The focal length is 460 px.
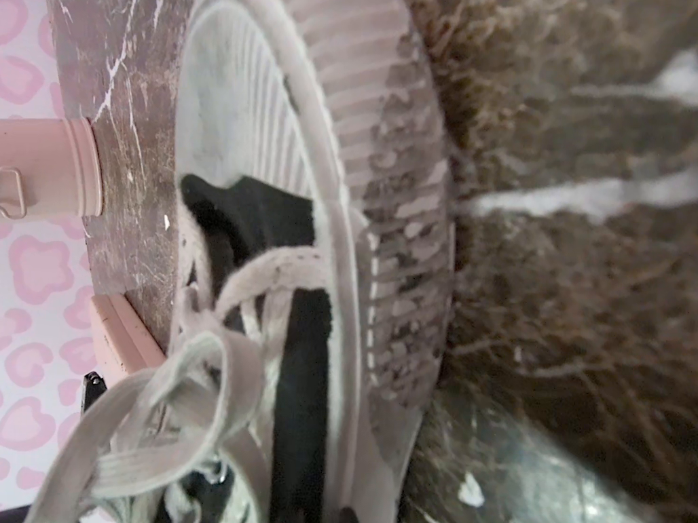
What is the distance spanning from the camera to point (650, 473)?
80 mm

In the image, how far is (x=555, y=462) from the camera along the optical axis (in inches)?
3.69

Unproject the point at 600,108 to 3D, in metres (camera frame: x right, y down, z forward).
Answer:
(0.041, -0.023, 0.079)

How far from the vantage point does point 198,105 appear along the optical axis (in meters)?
0.11

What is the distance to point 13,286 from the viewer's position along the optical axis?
59.1 centimetres

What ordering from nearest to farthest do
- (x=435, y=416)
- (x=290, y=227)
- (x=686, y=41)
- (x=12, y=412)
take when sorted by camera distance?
1. (x=686, y=41)
2. (x=290, y=227)
3. (x=435, y=416)
4. (x=12, y=412)

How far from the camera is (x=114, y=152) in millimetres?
364

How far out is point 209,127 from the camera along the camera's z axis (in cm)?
11.0

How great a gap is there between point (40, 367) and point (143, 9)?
0.56 metres

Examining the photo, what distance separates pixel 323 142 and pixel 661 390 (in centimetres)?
6.8

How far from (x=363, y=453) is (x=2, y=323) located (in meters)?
0.68

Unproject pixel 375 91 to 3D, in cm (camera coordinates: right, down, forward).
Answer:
(0.5, -2.9, 8.6)

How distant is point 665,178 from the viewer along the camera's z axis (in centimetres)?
7.3

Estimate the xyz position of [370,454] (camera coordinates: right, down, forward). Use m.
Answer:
(0.004, 0.040, 0.100)

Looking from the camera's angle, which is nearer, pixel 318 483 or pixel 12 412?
pixel 318 483

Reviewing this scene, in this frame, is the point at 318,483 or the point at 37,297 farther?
the point at 37,297

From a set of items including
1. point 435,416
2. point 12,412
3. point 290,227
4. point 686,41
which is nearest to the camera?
point 686,41

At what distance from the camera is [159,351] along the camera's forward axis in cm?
33.3

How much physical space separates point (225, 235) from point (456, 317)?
0.06 metres

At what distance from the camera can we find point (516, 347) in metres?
0.10

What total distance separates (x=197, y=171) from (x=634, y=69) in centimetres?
9.8

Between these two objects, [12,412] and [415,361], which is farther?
[12,412]

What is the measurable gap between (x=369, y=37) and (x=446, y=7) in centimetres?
2.3
